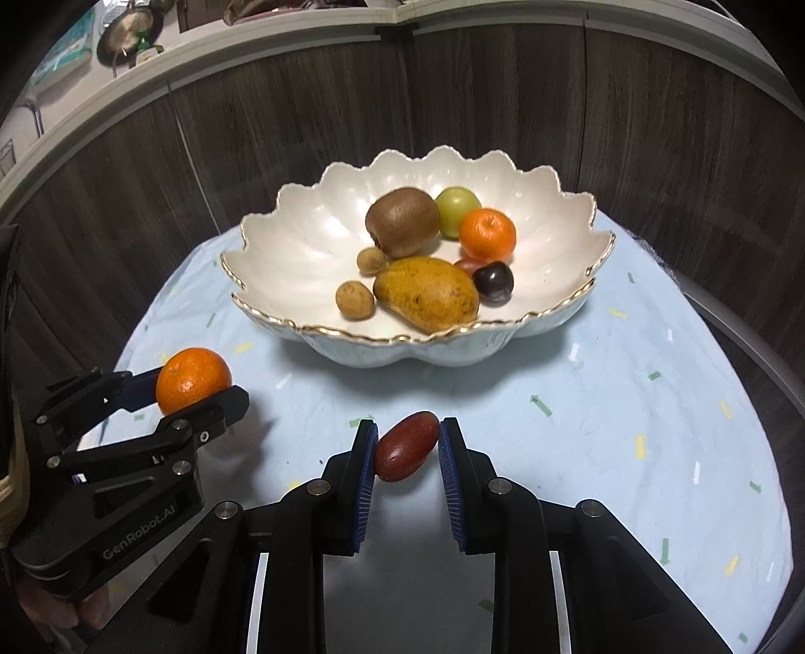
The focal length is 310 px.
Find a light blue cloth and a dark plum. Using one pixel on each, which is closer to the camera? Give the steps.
Light blue cloth: pixel (628, 402), depth ≈ 15.4 cm
Dark plum: pixel (495, 282), depth ≈ 20.1 cm
Depths: 15.4 < 20.1
Closer: light blue cloth
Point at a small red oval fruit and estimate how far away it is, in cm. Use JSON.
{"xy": [406, 445], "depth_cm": 11.1}
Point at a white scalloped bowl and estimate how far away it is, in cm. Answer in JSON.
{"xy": [301, 236], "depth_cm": 26.9}
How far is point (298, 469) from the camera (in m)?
0.156
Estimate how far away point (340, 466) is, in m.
0.089
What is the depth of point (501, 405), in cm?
17.0
